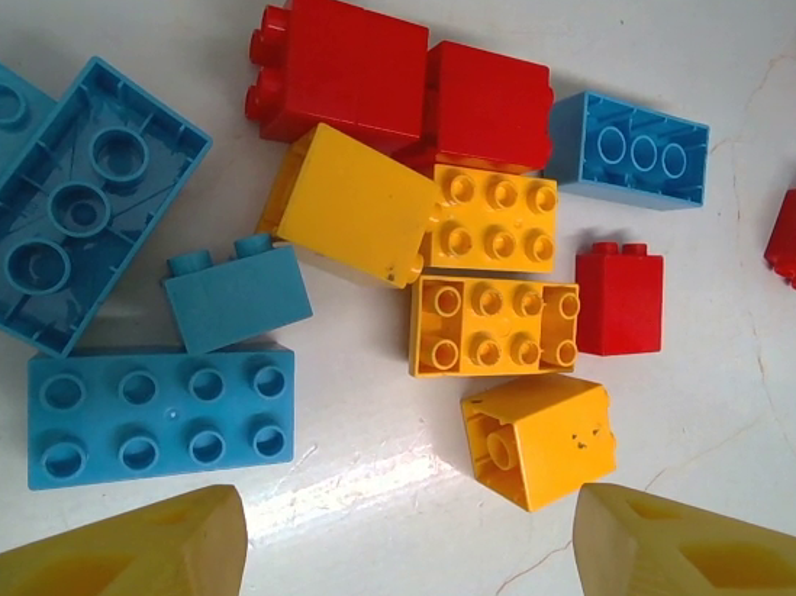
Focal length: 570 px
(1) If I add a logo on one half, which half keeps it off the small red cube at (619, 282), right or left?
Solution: Left
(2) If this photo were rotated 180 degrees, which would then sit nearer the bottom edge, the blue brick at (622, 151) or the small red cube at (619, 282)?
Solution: The blue brick
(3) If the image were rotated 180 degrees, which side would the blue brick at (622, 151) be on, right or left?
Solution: Left
